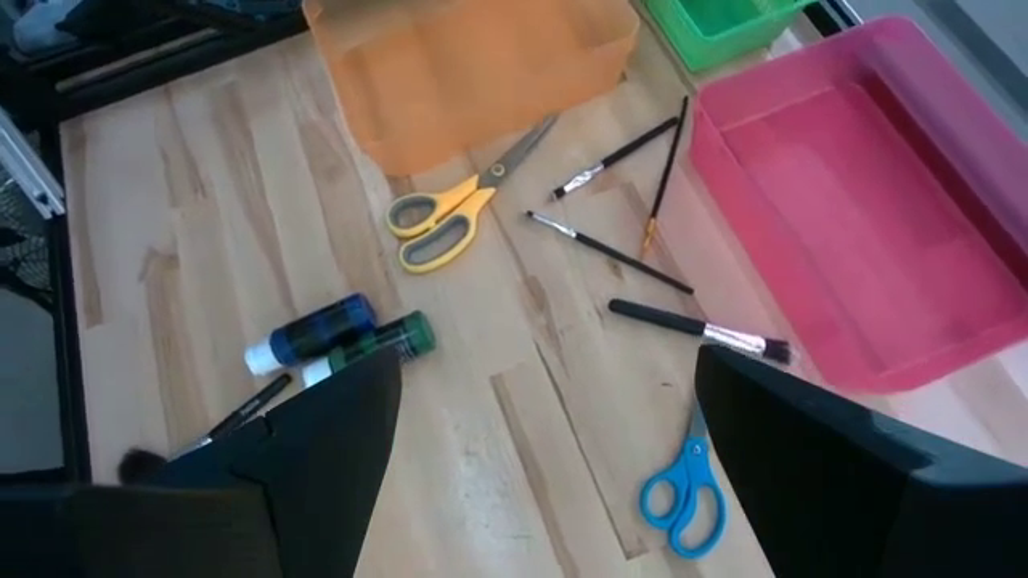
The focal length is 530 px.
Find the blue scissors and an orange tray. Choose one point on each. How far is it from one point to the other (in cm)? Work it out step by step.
Blue scissors: pixel (686, 474), depth ≈ 36.8 cm
Orange tray: pixel (455, 69), depth ≈ 51.0 cm
Gap across the image ≈ 38.6 cm
Depth gap = 51.0 − 36.8 = 14.2 cm
Straight-line distance = √(gap across the image² + depth gap²) = √(38.6² + 14.2²) = 41.1 cm
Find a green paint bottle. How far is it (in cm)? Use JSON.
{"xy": [408, 336], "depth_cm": 39.3}
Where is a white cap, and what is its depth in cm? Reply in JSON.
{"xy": [259, 355], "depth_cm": 40.3}
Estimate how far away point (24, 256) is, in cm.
111.8
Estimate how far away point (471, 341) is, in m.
0.419
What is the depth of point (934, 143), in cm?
42.2
